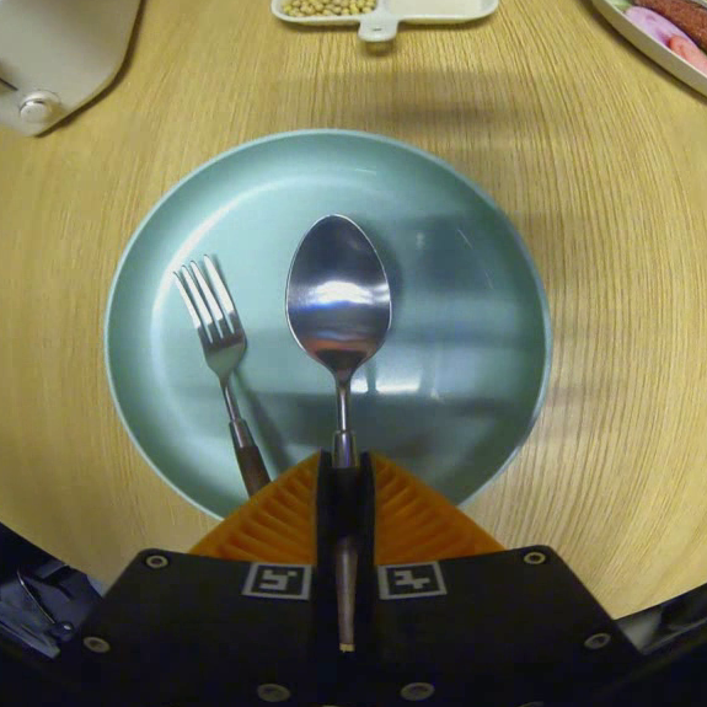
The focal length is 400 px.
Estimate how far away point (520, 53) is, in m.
0.195
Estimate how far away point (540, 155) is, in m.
0.184
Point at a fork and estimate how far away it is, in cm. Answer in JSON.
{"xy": [208, 301], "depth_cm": 19.2}
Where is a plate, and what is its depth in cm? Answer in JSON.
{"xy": [449, 387], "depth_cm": 16.9}
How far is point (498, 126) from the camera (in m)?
0.191
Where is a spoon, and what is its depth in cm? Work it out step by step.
Location: (339, 289)
Edge pixels: (298, 341), (383, 341)
Apparent size = 383 - 298 = 85 px
Actual size ~ 3.3 cm
Depth = focal length * actual size / apparent size = 400 * 3.3 / 85 = 15.5 cm
